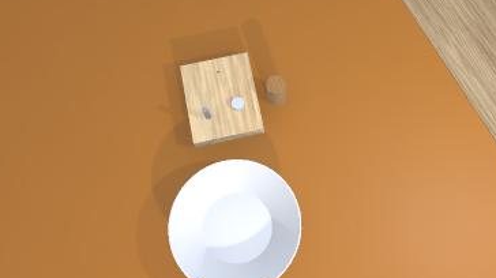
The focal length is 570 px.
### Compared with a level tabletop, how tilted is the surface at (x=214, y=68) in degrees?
1

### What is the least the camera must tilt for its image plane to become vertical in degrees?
76

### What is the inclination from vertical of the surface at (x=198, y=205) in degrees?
46

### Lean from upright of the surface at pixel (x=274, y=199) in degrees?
46

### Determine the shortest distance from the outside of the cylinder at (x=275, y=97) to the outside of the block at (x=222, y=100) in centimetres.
1.4

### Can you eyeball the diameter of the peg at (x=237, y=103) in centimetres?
1.6

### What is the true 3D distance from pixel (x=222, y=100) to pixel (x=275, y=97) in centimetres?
7.2

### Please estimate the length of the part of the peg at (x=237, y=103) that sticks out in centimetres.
0.8

